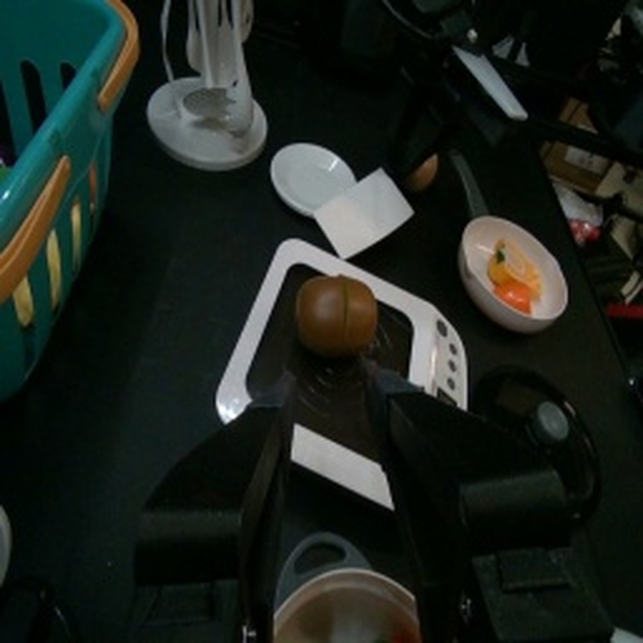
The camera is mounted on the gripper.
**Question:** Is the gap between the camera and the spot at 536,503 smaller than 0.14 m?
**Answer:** yep

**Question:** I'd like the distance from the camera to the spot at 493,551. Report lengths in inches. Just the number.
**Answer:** 2.8

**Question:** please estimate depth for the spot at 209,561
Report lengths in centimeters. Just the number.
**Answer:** 6.9

